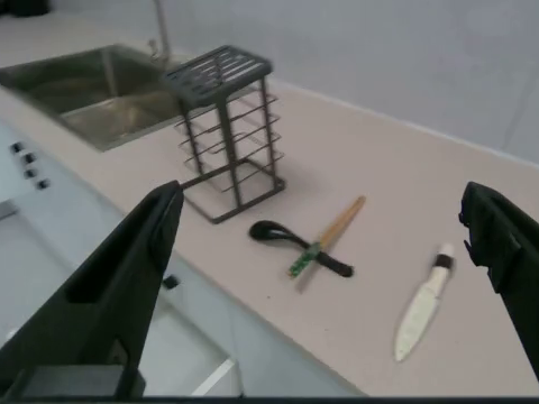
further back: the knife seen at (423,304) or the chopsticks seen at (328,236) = chopsticks
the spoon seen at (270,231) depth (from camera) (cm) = 52.2
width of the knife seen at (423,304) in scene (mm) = 31
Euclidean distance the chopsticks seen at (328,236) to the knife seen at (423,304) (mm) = 159
